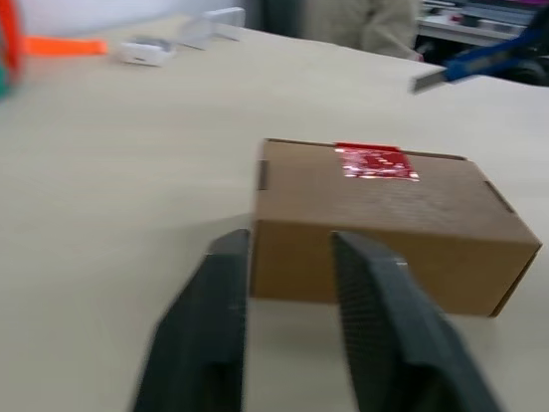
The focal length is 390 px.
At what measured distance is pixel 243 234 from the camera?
98 mm

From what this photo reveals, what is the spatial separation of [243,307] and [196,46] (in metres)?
0.67

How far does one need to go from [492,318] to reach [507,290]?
0.03 meters

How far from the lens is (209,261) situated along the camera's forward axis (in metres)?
0.07

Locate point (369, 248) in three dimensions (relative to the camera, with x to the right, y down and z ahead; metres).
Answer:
(0.020, 0.009, 0.083)

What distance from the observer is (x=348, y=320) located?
0.269ft

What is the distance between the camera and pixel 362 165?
0.27 meters

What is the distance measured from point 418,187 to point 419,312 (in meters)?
0.20

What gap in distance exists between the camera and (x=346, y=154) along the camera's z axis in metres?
0.28

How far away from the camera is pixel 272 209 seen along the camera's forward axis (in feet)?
0.71

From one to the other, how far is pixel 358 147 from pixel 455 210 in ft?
0.28

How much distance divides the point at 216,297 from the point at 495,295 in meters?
0.22

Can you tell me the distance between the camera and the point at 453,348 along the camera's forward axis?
0.06 m

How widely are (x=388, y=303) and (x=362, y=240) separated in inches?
1.06

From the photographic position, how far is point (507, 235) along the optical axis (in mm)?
218

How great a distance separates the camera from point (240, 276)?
0.239 ft

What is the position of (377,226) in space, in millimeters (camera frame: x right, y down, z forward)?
(56, 11, 214)

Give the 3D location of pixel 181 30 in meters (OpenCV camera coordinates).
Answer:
(-0.160, -0.302, 0.674)
